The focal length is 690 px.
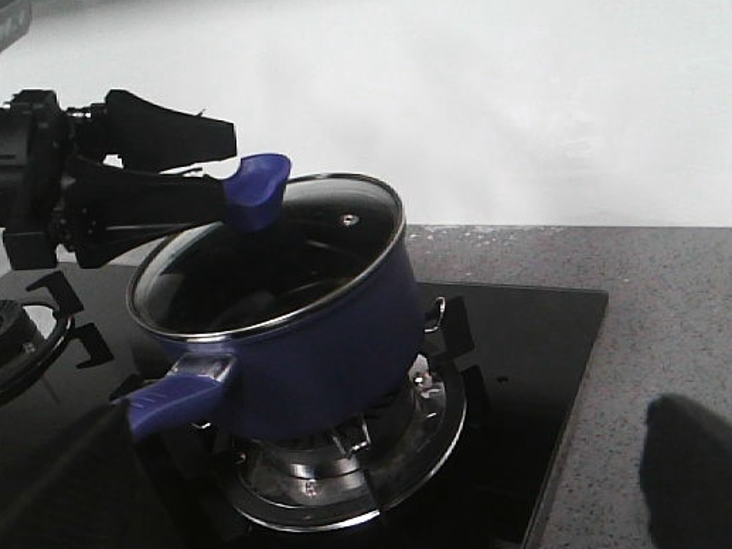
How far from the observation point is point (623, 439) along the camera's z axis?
1.372ft

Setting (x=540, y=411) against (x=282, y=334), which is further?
(x=540, y=411)

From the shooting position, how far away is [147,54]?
2.454ft

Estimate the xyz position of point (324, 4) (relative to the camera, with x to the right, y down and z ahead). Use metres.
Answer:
(-0.036, -0.238, 0.612)

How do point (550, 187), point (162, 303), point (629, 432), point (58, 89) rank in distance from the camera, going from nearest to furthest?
point (162, 303)
point (629, 432)
point (550, 187)
point (58, 89)

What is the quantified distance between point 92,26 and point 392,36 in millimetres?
361

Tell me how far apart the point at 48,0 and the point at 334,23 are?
0.36 meters

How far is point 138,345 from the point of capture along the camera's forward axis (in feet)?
2.13

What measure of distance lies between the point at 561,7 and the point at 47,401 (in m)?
0.53

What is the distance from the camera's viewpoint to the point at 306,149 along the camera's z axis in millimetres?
721

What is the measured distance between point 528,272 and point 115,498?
51.5 cm

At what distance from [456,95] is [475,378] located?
0.844 feet

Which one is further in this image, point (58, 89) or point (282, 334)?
point (58, 89)

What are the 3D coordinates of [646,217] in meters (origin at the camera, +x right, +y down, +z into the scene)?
(0.240, -0.049, 0.585)

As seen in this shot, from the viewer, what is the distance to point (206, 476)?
0.48 meters

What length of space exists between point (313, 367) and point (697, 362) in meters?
0.26

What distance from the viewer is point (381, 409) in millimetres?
439

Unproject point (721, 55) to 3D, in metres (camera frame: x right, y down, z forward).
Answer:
(0.253, -0.156, 0.485)

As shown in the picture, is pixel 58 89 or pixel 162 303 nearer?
pixel 162 303

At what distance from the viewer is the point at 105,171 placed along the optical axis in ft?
1.09

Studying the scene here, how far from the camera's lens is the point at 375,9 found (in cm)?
59.2

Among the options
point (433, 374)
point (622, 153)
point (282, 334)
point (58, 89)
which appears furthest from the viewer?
point (58, 89)

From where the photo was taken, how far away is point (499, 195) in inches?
25.31
